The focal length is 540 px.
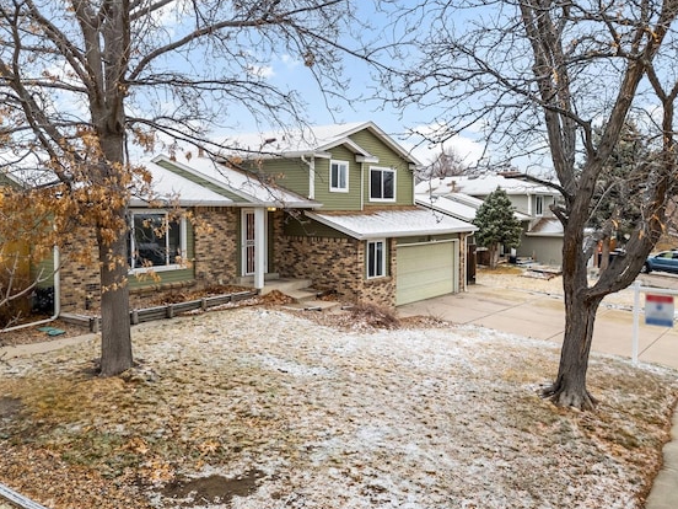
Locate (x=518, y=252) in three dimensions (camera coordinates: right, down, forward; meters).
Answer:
(10.85, -0.11, 32.67)

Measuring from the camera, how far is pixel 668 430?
26.2 ft

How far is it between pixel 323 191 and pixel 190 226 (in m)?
4.56

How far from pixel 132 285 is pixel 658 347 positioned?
42.8ft

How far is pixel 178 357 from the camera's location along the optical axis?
9415mm

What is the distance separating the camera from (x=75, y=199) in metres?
6.61

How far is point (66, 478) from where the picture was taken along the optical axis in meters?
5.19

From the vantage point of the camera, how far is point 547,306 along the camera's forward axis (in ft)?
60.2

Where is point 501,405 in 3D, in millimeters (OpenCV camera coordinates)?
(2464, 2281, 8221)

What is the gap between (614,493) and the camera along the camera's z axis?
5868mm

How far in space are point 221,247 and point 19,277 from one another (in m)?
5.58

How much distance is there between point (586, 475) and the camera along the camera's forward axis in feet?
20.4

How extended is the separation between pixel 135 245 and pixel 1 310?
11.0 feet

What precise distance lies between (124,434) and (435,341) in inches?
299

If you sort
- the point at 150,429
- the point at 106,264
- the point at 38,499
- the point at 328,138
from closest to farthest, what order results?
the point at 38,499 < the point at 150,429 < the point at 106,264 < the point at 328,138

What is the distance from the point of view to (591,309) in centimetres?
829

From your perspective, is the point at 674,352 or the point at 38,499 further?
the point at 674,352

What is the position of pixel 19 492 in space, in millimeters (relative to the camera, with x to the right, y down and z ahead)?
(-2917, 2165, 4844)

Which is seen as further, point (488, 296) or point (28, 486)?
point (488, 296)

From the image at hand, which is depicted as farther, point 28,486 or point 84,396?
point 84,396

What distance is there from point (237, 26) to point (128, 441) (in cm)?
567

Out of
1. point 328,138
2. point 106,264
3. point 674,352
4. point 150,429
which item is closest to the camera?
point 150,429

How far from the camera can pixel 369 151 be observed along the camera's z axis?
62.9 ft
